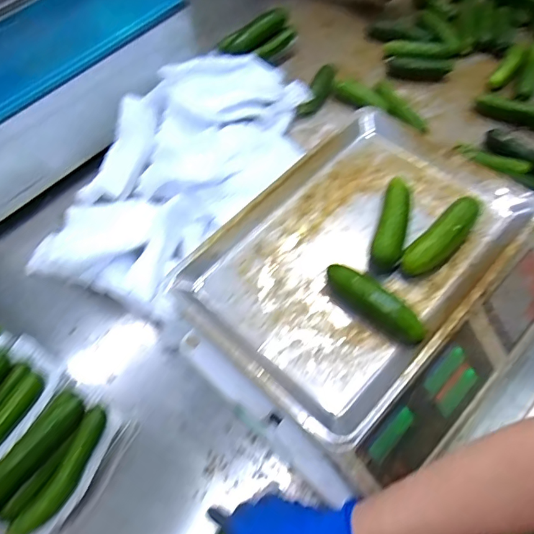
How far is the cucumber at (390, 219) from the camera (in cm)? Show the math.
Opposite edges: (401, 178), (380, 273)
True size ~ 10.1 cm
Size in the image = sqrt((401 - 380)**2 + (273 - 178)**2) = 97 px
Focal length ~ 460 px
Distance from the camera = focal length * true size / size in the image = 460 * 10.1 / 97 = 47.9 cm
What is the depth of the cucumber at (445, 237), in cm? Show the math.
Opposite edges: (403, 275), (479, 201)
True size ~ 10.7 cm
Size in the image = sqrt((479 - 403)**2 + (275 - 201)**2) = 106 px
Distance from the camera = focal length * true size / size in the image = 460 * 10.7 / 106 = 46.4 cm
